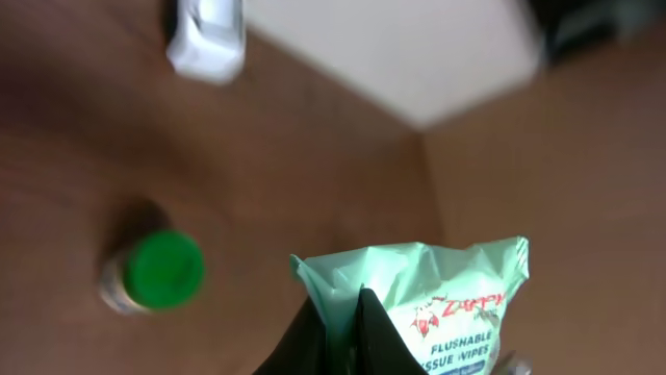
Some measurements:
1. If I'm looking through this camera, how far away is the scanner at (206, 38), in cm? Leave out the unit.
42.8
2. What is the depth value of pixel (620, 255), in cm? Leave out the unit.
75.6
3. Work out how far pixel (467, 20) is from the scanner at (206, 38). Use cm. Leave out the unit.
51.1
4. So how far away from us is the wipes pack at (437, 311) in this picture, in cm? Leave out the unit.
10.9
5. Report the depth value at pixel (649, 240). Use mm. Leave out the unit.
729
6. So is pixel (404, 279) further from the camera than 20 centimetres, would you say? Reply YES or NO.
NO.
